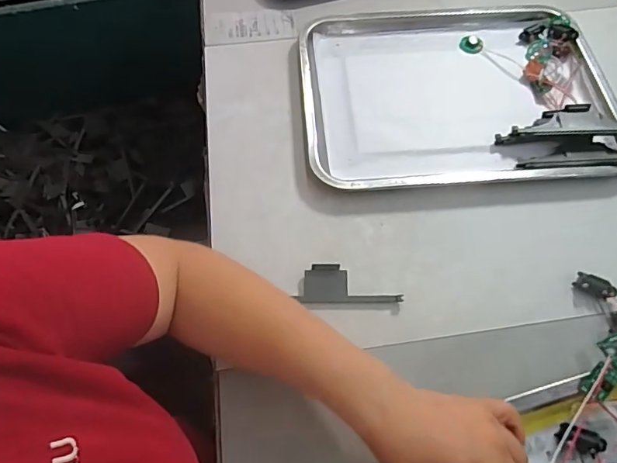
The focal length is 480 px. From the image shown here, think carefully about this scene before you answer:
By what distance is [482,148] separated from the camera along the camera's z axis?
51.7 cm

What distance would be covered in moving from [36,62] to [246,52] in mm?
461

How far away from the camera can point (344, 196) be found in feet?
1.610

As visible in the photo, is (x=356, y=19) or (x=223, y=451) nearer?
(x=223, y=451)

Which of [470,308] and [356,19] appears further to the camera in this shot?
[356,19]

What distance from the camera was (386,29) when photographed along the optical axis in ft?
1.949

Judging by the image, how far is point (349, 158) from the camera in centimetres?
51.2

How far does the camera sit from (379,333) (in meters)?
0.434

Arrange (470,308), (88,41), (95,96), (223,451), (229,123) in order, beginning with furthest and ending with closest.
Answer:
(95,96) > (88,41) > (229,123) > (470,308) > (223,451)

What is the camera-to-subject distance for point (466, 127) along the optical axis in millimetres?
533

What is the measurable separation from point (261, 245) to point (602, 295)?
0.322 m

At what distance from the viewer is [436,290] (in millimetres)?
454

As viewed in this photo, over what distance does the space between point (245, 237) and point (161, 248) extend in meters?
0.113

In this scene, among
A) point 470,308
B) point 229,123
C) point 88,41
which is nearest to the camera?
point 470,308

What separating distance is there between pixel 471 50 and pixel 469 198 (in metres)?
0.222

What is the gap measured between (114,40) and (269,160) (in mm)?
482

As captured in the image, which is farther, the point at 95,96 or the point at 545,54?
the point at 95,96

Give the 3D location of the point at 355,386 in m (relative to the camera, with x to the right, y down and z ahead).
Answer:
(0.032, 0.104, 0.333)

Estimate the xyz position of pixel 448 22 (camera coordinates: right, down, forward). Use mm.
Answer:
(183, -272, 593)

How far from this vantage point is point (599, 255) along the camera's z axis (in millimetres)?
465

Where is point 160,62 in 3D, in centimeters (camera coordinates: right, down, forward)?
(-26.7, -30.8, 84.3)

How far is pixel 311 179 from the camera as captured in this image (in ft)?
1.643

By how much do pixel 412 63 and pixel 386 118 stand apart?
0.101 meters
